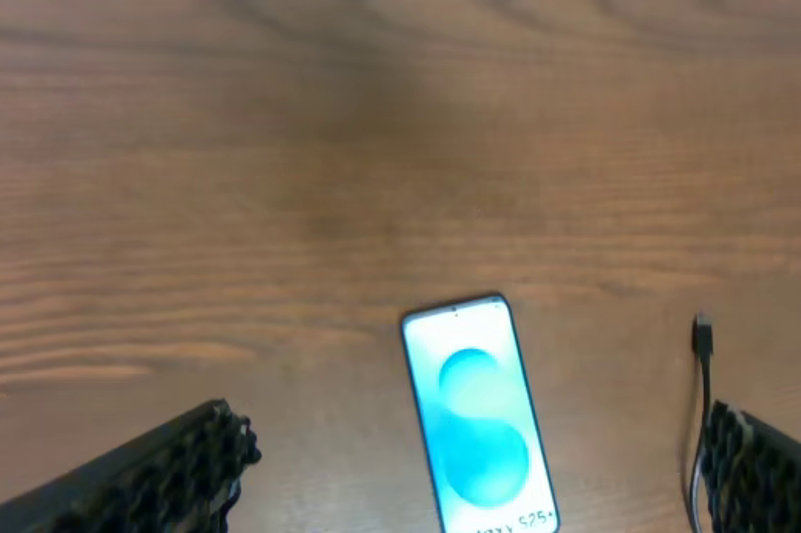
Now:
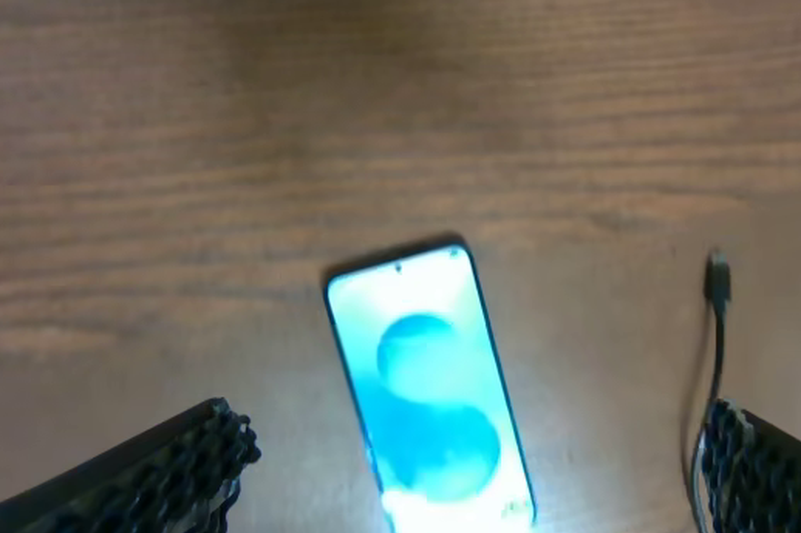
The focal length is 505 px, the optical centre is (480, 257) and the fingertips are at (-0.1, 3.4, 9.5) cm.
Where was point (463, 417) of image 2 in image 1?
[501, 434]
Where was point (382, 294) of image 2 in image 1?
[444, 331]
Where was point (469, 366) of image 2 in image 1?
[507, 393]
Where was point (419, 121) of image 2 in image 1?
[473, 212]
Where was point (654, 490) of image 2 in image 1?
[659, 518]
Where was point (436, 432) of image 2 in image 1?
[480, 445]
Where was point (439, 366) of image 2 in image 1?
[485, 391]
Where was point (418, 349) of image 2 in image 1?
[469, 377]
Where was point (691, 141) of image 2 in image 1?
[676, 232]
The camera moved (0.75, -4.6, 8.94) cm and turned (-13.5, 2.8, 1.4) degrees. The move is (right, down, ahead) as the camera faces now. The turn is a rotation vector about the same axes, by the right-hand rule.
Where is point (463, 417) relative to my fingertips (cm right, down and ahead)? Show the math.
In image 1: (501, 434)
Lens distortion: small
With the camera's turn undone = (501, 434) rotated by (13.5, -2.8, -1.4) degrees = (478, 308)
Shift in y = 308 - 417 = -109 px
Pixels from centre = 308 - 257 = 51 px
Depth = (focal length * move down - pixels from centre * move ahead) / shift = (505 * (-4.6) - 51 * 8.94) / (-109) = (-2323 - 455.94) / (-109) = -2778.94 / (-109) = 25.5 cm
Right of the camera = (x - centre x) * depth / focal length = (463 - 480) * 25.5 / 505 = -0.9 cm
Down from the camera = (y - centre y) * depth / focal length = (417 - 257) * 25.5 / 505 = 8.1 cm
From the fingertips = (right, down, depth) - fingertips = (-0.9, 8.1, 25.5) - (-0.1, 3.4, 9.5) = (-0.8, 4.7, 16.0) cm
If I closed now, would that point be between the fingertips? no
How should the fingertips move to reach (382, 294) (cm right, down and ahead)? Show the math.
In image 1: (444, 331)
Lens distortion: small
With the camera's turn undone = (444, 331) rotated by (13.5, -2.8, -1.4) degrees = (420, 213)
Shift in y = 213 - 294 = -81 px
Pixels from centre = 213 - 257 = -44 px
Depth = (focal length * move down - pixels from centre * move ahead) / shift = (505 * (-4.6) - (-44) * 8.94) / (-81) = (-2323 - (-393.36)) / (-81) = -1929.64 / (-81) = 23.8 cm
Right of the camera = (x - centre x) * depth / focal length = (382 - 480) * 23.8 / 505 = -4.6 cm
Down from the camera = (y - centre y) * depth / focal length = (294 - 257) * 23.8 / 505 = 1.7 cm
From the fingertips = (right, down, depth) - fingertips = (-4.6, 1.7, 23.8) - (-0.1, 3.4, 9.5) = (-4.5, -1.7, 14.3) cm
If I closed now, would that point be between the fingertips? no
